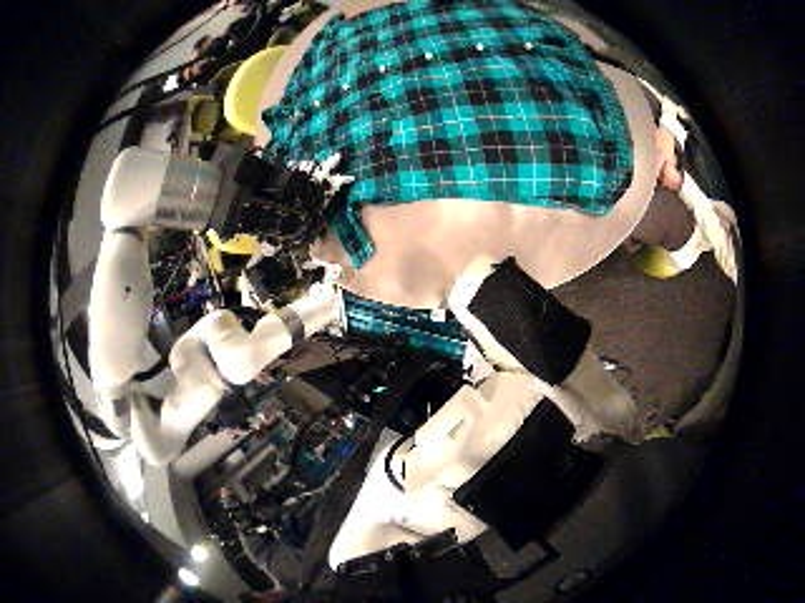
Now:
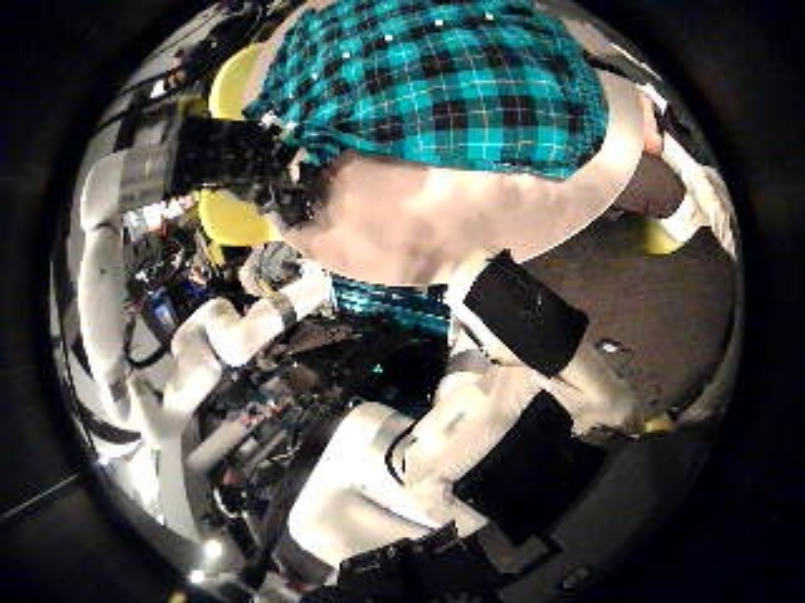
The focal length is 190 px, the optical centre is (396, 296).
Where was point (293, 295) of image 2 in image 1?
[301, 311]
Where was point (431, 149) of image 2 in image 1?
[469, 178]
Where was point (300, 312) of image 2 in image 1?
[308, 330]
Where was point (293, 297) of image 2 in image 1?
[302, 314]
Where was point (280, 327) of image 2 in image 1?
[288, 345]
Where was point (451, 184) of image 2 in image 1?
[485, 214]
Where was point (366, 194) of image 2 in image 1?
[394, 216]
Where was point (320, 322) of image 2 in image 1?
[325, 340]
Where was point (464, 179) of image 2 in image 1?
[497, 210]
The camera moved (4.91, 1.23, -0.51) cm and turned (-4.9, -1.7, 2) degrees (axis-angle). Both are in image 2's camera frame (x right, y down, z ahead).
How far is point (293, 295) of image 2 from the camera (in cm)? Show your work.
Match in image 1: (301, 311)
Lens distortion: too large to triangulate
Depth ≈ 45.1 cm
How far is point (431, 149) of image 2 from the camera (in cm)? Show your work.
Match in image 1: (469, 178)
Lens distortion: too large to triangulate
Depth ≈ 19.3 cm
